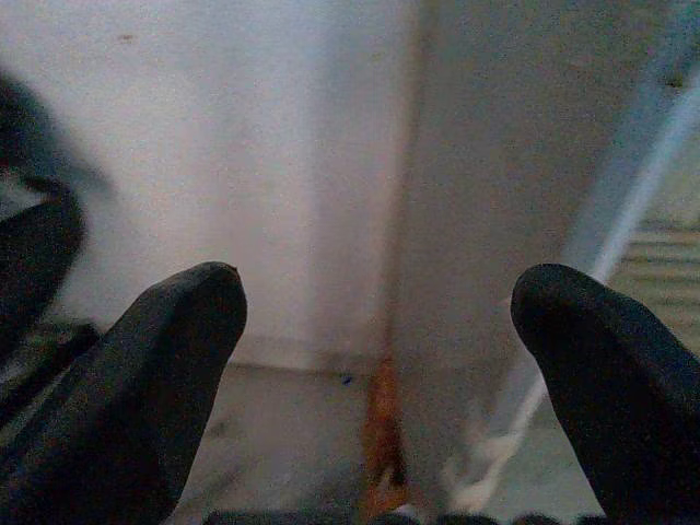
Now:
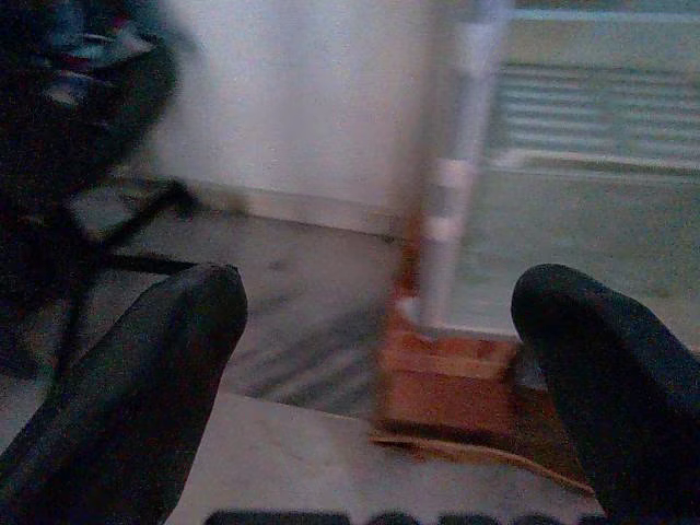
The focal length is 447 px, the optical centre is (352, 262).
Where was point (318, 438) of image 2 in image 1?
out of view
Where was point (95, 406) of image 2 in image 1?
on the gripper
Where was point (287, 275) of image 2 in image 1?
[235, 442]
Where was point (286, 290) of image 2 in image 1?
[234, 465]
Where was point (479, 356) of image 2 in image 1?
out of view
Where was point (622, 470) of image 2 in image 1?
on the gripper
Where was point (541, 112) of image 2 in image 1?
hidden
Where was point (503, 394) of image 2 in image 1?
out of view
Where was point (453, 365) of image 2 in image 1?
out of view
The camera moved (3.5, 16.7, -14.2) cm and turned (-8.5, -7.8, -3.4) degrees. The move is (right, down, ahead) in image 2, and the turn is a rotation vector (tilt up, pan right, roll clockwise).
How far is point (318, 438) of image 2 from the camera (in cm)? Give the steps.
Same point in image 1: out of view, so can't triangulate
Estimated depth ~ 79.1 cm
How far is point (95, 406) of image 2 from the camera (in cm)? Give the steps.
Same point in image 1: it moves with the camera, so can't triangulate
Estimated depth ~ 5.9 cm
